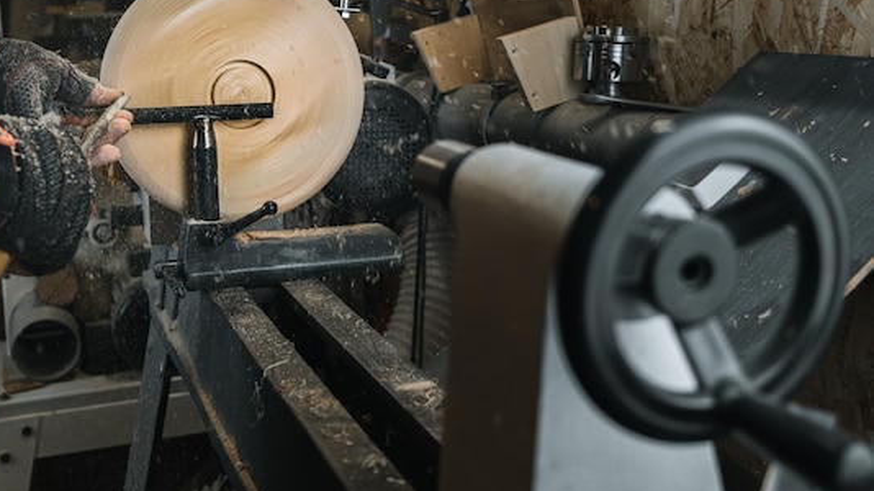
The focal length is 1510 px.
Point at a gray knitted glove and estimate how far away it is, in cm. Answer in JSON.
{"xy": [30, 192], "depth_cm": 168.7}
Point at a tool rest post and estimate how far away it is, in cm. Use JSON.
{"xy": [203, 171], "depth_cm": 212.6}
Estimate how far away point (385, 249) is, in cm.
220.2
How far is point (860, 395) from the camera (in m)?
2.32
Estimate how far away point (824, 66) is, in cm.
213.7
